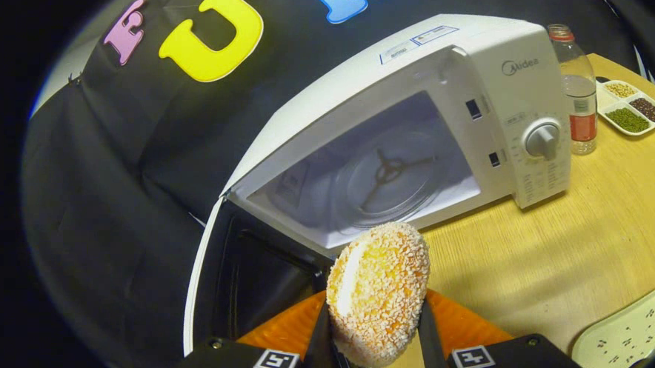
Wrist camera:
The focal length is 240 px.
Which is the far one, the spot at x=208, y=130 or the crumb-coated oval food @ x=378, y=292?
spot at x=208, y=130

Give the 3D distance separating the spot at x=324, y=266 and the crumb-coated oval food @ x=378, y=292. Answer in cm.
27.4

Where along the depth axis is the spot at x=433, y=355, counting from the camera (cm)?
6.0

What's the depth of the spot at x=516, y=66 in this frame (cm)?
11.3

